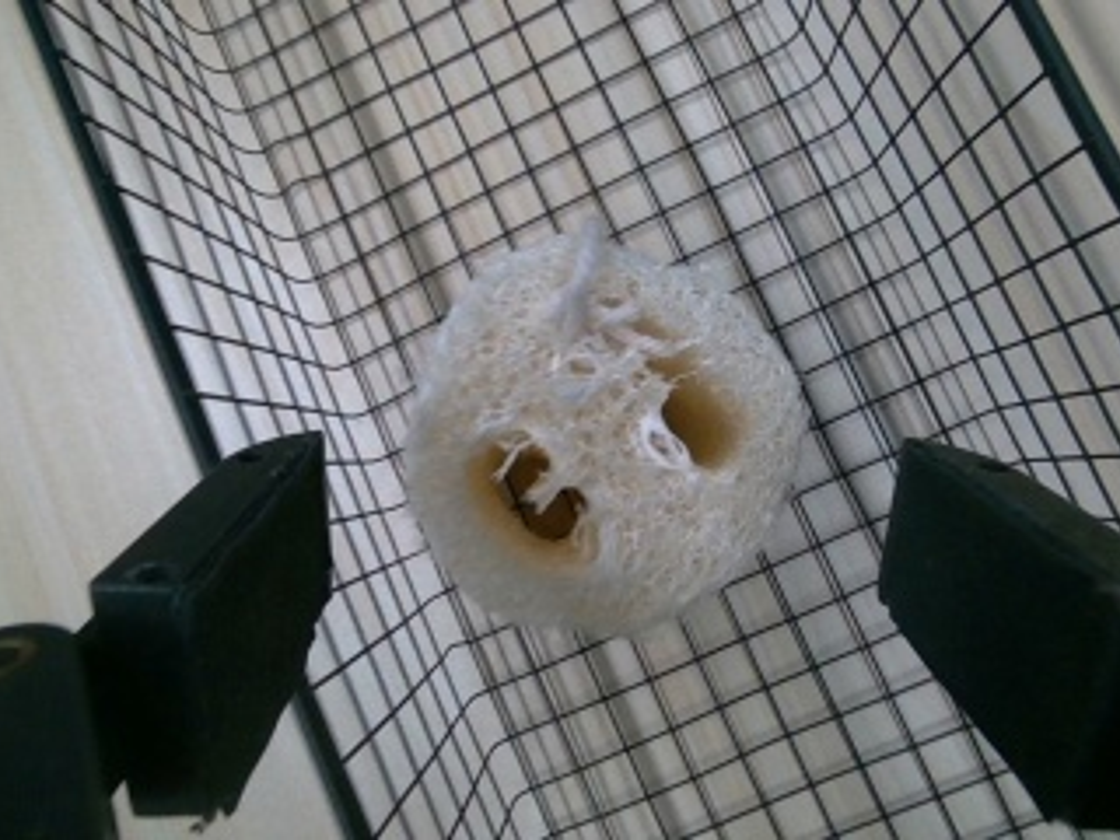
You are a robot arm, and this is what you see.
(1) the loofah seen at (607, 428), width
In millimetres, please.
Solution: 58 millimetres
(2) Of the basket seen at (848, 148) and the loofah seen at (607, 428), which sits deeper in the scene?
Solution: the basket
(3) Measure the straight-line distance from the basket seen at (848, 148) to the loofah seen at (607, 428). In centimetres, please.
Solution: 12.5 centimetres
